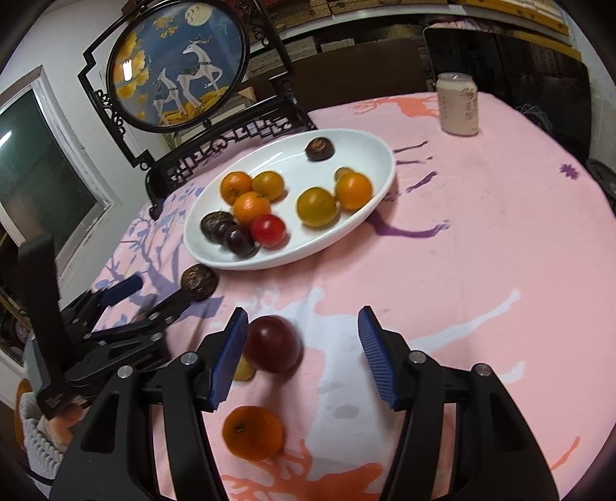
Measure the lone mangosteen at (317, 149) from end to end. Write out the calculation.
Physical size ≈ 4.0 cm
Edge pixels: (305, 154), (333, 144)
Size in the image = √((333 - 305)² + (154 - 144)²) = 30 px
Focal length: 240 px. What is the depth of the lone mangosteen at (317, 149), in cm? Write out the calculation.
Distance from the camera = focal length × physical size / size in the image = 240 × 4.0 / 30 = 32.0 cm
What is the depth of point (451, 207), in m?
0.187
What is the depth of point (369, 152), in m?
0.261
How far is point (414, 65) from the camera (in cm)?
70.1
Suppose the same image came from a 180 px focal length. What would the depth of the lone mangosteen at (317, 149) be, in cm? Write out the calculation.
Distance from the camera = focal length × physical size / size in the image = 180 × 4.0 / 30 = 24.0 cm
